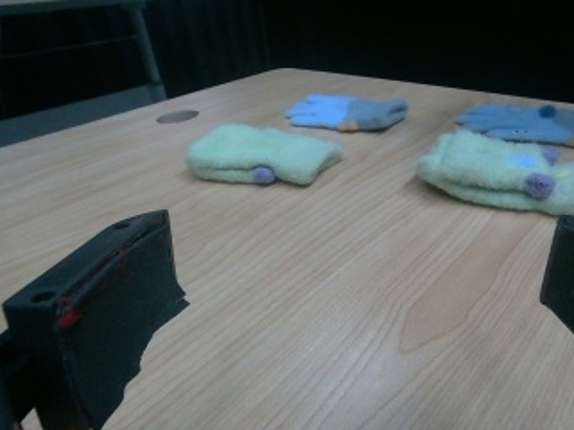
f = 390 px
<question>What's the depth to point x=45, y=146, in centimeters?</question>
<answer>44 centimeters, roughly.</answer>
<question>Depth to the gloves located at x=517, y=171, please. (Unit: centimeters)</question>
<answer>Close to 22 centimeters.</answer>
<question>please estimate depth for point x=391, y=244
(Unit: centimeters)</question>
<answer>About 21 centimeters.</answer>
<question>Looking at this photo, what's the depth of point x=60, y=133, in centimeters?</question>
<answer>It's 47 centimeters away.</answer>
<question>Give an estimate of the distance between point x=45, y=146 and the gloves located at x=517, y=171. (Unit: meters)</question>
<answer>About 0.45 meters apart.</answer>
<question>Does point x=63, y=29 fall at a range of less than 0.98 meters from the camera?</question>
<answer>no</answer>
